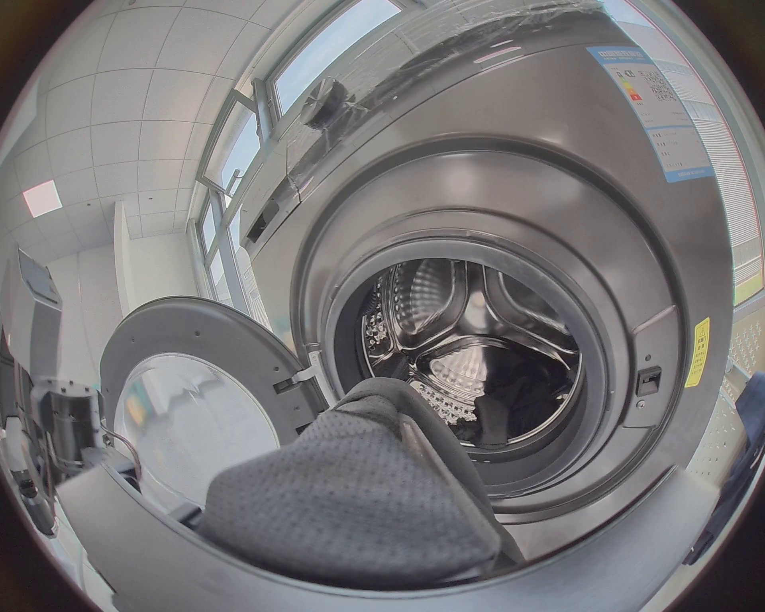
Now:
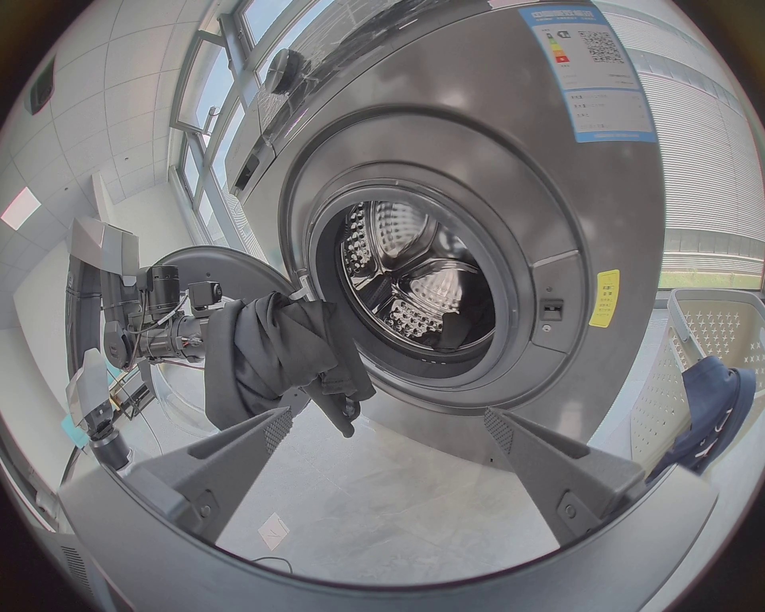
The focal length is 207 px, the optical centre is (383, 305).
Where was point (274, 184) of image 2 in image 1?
[293, 236]
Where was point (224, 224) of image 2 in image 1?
[232, 286]
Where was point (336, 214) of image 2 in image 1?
[370, 276]
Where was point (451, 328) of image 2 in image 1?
[490, 416]
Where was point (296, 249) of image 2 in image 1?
[308, 318]
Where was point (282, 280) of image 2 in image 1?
[286, 353]
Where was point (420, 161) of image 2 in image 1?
[498, 207]
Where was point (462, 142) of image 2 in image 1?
[554, 182]
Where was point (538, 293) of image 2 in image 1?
[637, 364]
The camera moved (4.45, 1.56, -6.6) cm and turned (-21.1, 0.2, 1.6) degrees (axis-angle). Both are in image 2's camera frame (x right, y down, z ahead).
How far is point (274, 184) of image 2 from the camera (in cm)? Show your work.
Same point in image 1: (293, 236)
Lens distortion: too large to triangulate
Depth by eye ≈ 26.2 cm
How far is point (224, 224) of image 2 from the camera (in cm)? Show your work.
Same point in image 1: (232, 286)
Lens distortion: too large to triangulate
Depth by eye ≈ 197.1 cm
